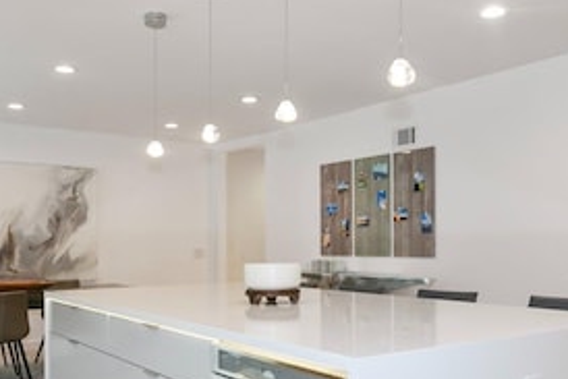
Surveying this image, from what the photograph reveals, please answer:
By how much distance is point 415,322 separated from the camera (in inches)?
76.5

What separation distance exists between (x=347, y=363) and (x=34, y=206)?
6017 mm

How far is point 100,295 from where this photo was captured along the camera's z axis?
10.3ft

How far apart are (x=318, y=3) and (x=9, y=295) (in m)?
3.19

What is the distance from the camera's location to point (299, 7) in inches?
135

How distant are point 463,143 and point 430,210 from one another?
603 millimetres

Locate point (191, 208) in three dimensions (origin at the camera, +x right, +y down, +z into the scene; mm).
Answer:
(-1182, 255, 7933)

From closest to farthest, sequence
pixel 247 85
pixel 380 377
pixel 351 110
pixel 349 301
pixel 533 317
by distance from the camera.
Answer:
pixel 380 377
pixel 533 317
pixel 349 301
pixel 247 85
pixel 351 110

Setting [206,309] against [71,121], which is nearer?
[206,309]

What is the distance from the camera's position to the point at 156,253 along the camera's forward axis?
758 cm

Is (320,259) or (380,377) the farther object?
(320,259)

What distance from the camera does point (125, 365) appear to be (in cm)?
243

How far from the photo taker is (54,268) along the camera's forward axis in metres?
6.71

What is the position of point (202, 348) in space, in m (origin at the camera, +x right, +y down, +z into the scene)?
(-0.26, 0.50, 1.92)

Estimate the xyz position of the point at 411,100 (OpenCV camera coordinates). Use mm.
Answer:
(1081, -745, 5477)

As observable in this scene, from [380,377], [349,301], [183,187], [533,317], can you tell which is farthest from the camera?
[183,187]

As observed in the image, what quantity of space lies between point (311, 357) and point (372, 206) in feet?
14.3

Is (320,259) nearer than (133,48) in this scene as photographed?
No

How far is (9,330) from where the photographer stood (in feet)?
15.4

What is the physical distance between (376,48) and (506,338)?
285cm

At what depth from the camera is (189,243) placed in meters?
7.87

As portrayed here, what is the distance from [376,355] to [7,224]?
5.97 m

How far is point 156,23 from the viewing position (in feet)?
11.7
